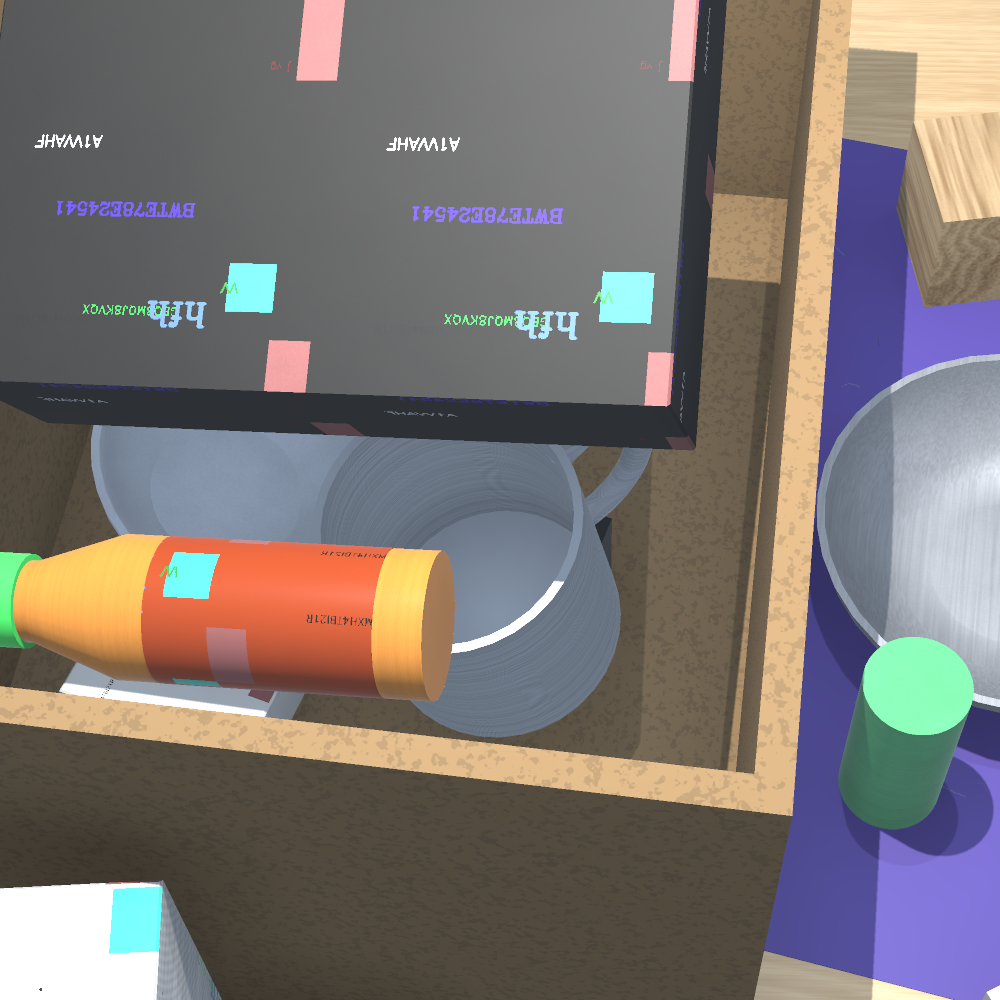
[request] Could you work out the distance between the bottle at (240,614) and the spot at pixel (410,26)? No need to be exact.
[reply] 181 mm.
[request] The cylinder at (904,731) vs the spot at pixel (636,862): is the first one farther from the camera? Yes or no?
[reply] Yes.
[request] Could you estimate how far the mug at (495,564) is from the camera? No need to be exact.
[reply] 738 mm.
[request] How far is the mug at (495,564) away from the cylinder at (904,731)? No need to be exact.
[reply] 166 mm.
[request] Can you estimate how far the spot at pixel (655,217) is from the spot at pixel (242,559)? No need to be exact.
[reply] 161 mm.
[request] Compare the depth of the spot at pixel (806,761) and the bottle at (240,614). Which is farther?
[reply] The spot at pixel (806,761).
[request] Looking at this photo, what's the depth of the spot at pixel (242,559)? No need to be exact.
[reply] 599 mm.
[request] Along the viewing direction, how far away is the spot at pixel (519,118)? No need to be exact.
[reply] 574 mm.
